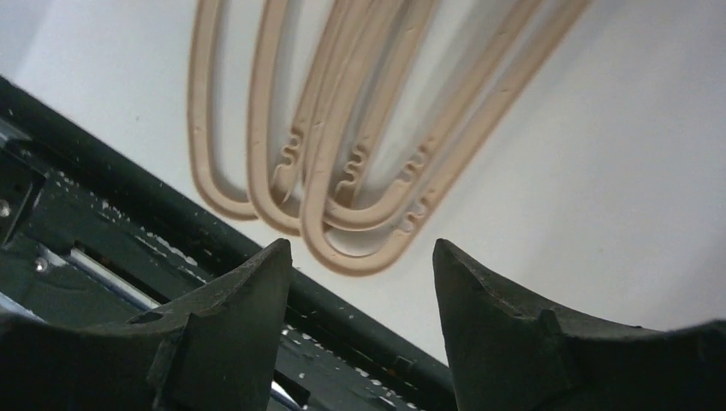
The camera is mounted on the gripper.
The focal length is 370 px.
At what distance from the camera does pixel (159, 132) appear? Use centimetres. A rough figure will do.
28 cm.
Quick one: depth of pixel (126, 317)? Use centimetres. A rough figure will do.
30 cm.
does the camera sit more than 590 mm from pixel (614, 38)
No.
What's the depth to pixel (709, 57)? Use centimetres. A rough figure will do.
25 cm.
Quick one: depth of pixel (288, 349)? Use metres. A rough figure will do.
0.30 m.
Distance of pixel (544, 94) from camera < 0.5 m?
Yes.
